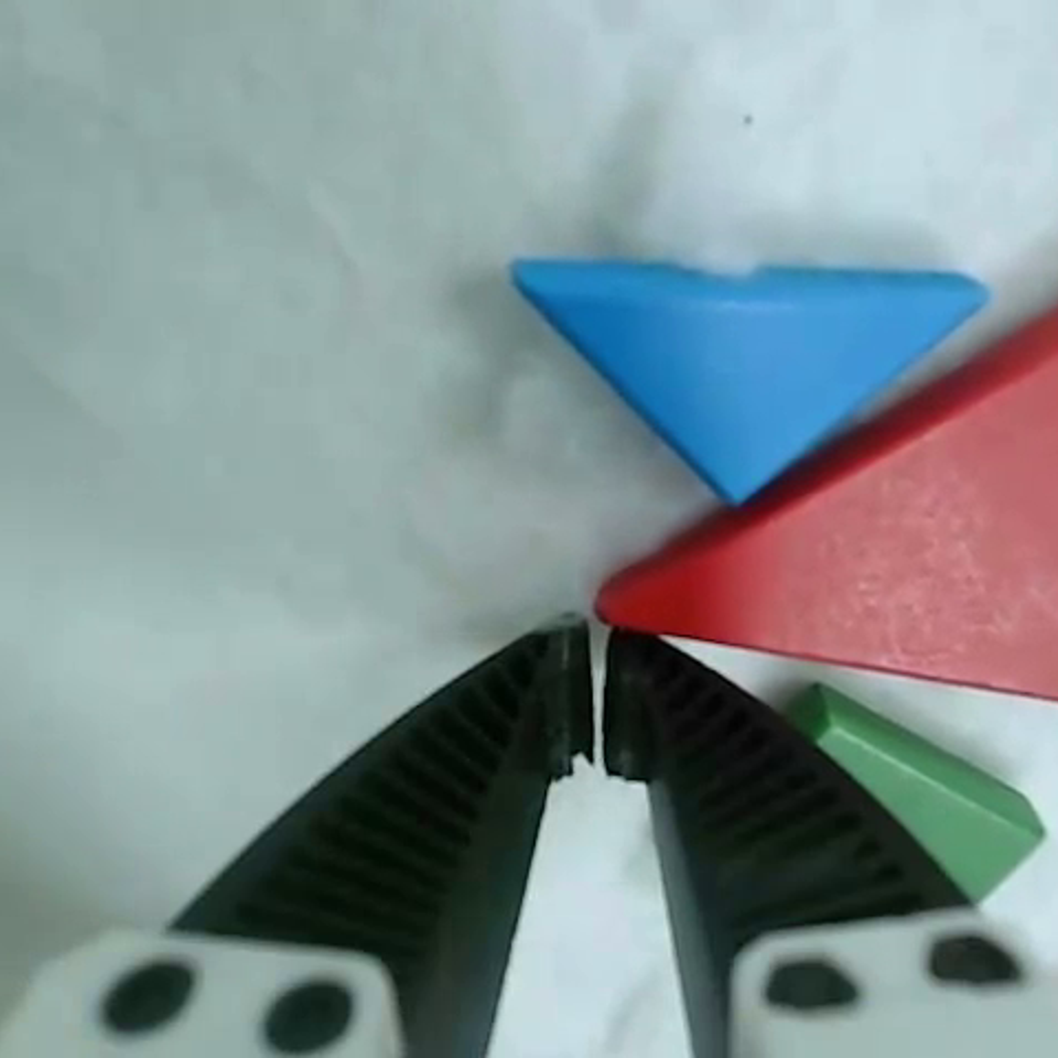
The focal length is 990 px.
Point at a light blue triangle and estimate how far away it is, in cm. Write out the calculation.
Position in the image: (752, 342)
Edges: (743, 499), (750, 272)
Apparent size = √((750 - 743)² + (499 - 272)²) = 227 px
True size ≈ 2.4 cm
Distance from the camera = focal length · true size / apparent size = 990 · 2.4 / 227 = 10.5 cm
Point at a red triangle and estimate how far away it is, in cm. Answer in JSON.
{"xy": [981, 543], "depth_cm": 11.1}
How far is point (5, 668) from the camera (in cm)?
12.4
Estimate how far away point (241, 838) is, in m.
0.135
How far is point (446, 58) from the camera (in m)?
0.099
